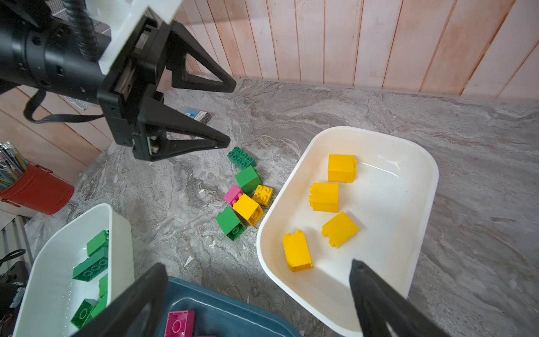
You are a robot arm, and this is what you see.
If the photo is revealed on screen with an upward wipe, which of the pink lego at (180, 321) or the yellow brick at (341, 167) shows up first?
The pink lego.

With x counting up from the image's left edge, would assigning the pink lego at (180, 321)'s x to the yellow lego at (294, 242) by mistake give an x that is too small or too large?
Too small.

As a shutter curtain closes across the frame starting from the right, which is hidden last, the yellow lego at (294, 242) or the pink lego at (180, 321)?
The pink lego.

